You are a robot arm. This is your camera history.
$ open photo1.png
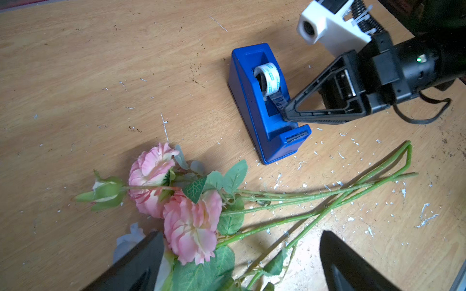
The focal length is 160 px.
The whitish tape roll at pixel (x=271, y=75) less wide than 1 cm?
No.
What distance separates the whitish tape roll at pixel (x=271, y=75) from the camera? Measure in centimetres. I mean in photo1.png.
20.7 cm.
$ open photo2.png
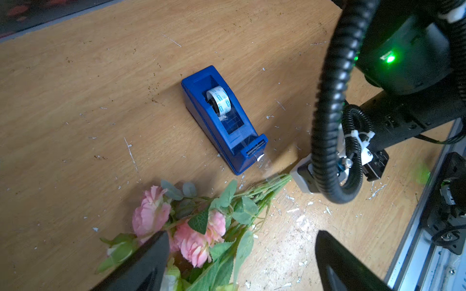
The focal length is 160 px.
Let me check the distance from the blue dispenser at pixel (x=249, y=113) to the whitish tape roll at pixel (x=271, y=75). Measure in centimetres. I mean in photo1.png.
5.4 cm.
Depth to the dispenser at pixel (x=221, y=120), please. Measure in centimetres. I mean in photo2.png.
23.8 cm.
